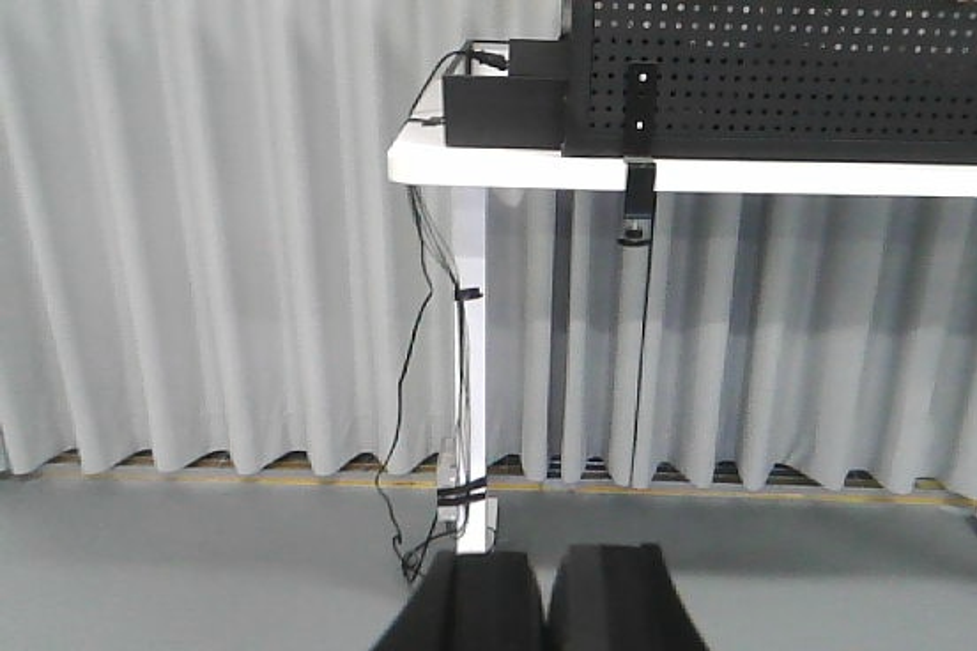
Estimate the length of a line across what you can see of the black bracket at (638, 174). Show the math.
Real span ~ 17.6 cm
Opposite edges: (636, 245), (642, 64)
Span in the image = sqrt((642 - 636)**2 + (245 - 64)**2) = 181 px
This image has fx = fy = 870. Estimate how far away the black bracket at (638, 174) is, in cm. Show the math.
Distance = focal length * real span / span in the image = 870 * 17.6 / 181 = 84.6 cm
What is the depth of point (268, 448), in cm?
185.7
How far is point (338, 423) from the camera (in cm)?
182.0
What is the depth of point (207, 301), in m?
1.694
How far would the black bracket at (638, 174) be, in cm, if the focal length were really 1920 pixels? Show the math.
Distance = focal length * real span / span in the image = 1920 * 17.6 / 181 = 186.7 cm
